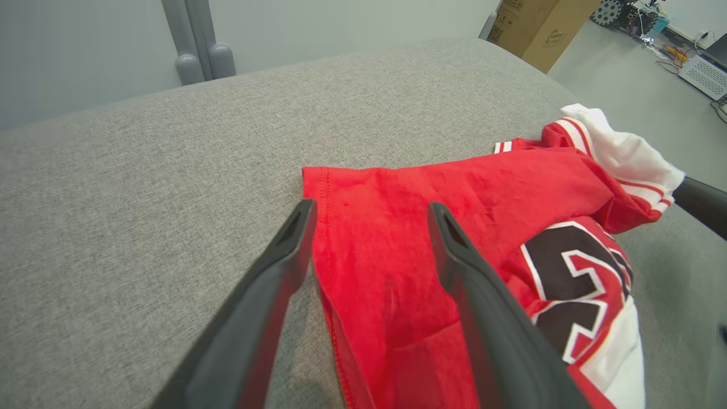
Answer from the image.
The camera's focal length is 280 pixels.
The range offset of the cardboard box @ column 545, row 23 beyond the garment @ column 397, row 227 is 0.633 metres.
Looking at the surface at column 554, row 337 and the surface at column 241, row 333, what sits nearer the lens is the surface at column 241, row 333.
Measured from the camera, the closer of the surface at column 227, row 191 and the surface at column 420, row 289 is the surface at column 420, row 289.
The distance between the camera and the surface at column 521, row 233 comes out to 0.131 metres.
Relative to the camera, the surface at column 505, row 154 is deeper than the surface at column 251, row 343 by 0.115 metres.
